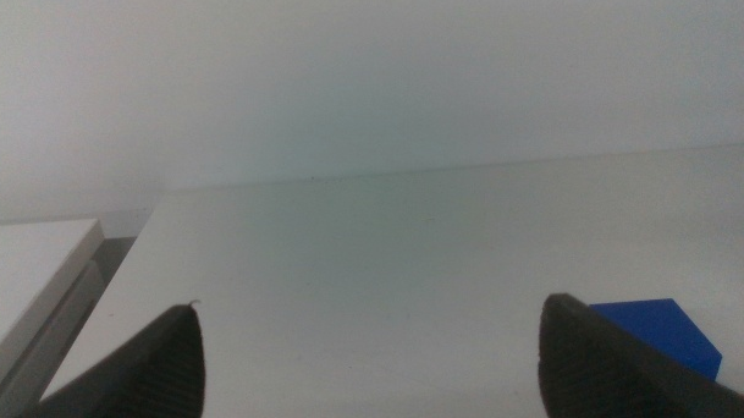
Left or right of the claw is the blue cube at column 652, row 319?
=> Easy: right.
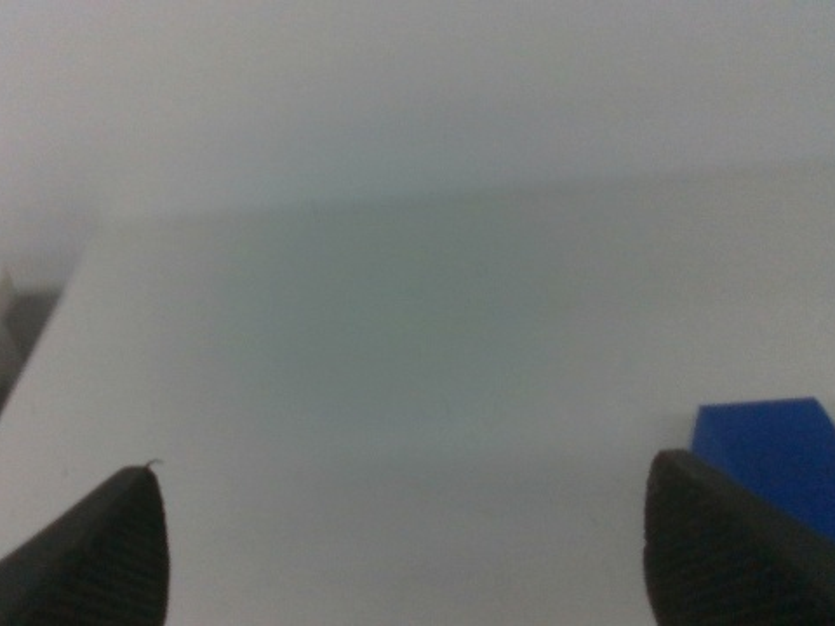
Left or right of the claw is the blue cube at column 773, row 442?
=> Easy: right.
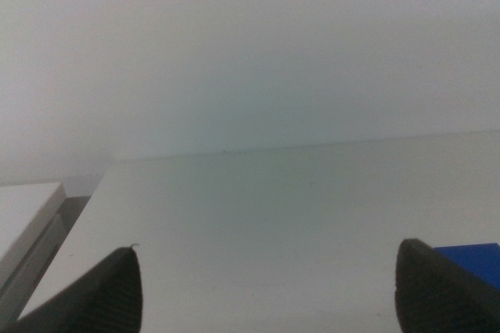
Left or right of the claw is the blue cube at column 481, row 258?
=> Easy: right.
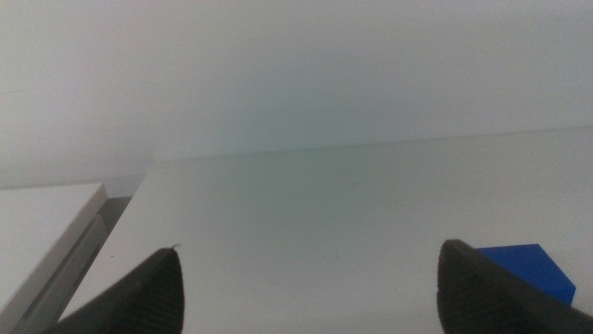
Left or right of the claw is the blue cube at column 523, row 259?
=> Easy: right.
